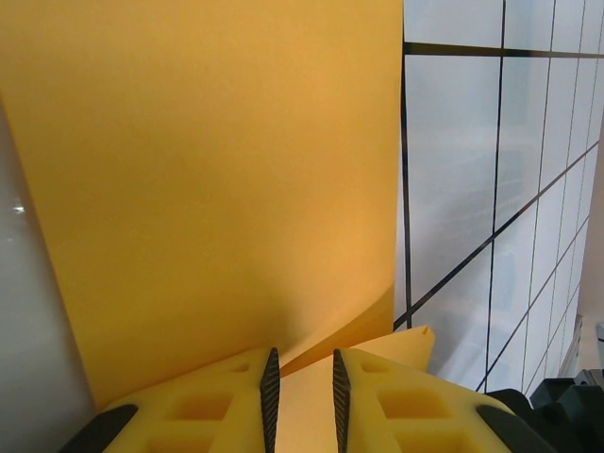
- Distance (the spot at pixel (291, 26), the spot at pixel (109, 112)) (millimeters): 47
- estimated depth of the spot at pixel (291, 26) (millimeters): 85
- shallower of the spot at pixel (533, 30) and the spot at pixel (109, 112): spot at pixel (109, 112)
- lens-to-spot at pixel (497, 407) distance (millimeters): 63
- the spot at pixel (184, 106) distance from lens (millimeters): 70
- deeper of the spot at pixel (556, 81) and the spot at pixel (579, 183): spot at pixel (579, 183)
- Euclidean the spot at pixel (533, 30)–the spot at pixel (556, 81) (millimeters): 77
